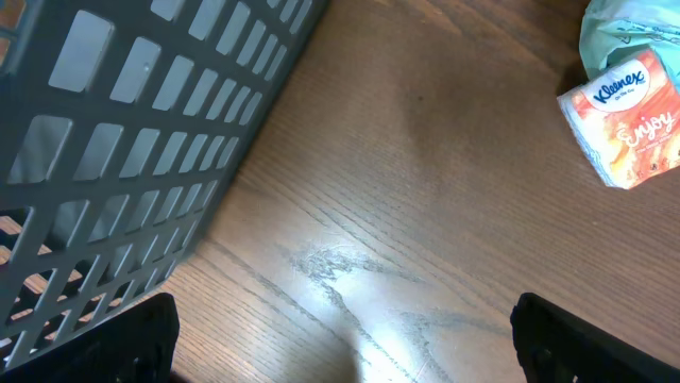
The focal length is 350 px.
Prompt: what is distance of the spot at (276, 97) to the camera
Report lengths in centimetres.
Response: 29.1 cm.

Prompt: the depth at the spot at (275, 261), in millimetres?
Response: 298 mm.

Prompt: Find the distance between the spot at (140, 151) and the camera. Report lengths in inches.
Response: 6.3 in.

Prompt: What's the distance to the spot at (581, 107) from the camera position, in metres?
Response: 0.218 m.

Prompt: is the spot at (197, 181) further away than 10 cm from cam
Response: Yes.

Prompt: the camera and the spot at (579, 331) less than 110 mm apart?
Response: Yes.

